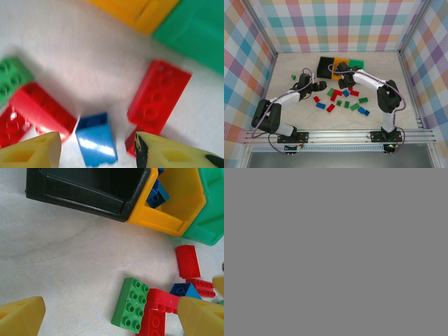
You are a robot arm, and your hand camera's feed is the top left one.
How far should the hand move laterally to line up with the long red brick near <43, 109>?
5 cm to the left
hand lined up w/ the red plastic brick near <159, 98> to within 3 cm? (yes/no)
no
Forward gap along the gripper's axis between gripper tips and the red plastic brick near <159, 98>?
5 cm
How far away along the pointing direction is the long red brick near <43, 109> from the gripper fingertips?
5 cm
